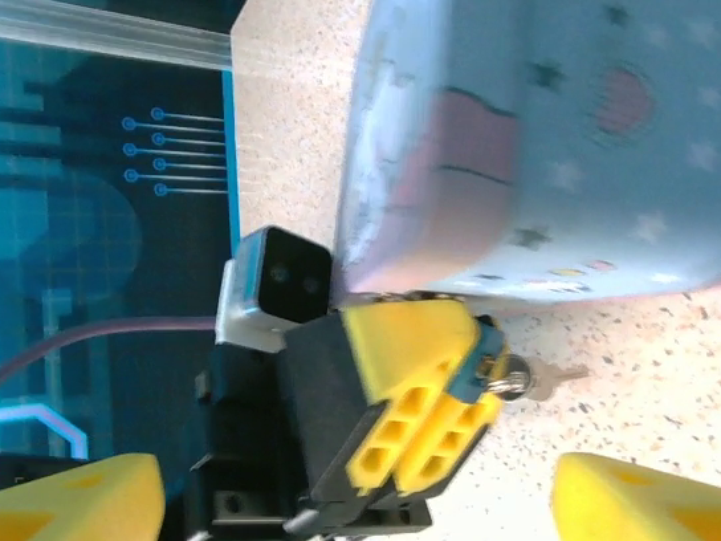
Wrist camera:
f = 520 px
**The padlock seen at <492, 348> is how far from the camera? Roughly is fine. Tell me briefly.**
That's 16cm.

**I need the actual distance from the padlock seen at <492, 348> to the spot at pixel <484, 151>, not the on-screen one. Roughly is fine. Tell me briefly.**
About 8cm apart.

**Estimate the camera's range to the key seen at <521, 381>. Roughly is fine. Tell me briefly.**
That's 16cm.

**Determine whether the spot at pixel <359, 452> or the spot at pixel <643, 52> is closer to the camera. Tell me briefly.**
Looks like the spot at pixel <643, 52>.

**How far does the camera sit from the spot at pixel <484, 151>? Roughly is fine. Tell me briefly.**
It's roughly 10cm from the lens.

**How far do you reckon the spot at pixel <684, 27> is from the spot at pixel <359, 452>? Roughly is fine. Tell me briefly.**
I'd say 13cm.

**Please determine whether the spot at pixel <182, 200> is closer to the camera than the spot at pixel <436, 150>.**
no

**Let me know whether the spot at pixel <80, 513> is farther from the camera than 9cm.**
no

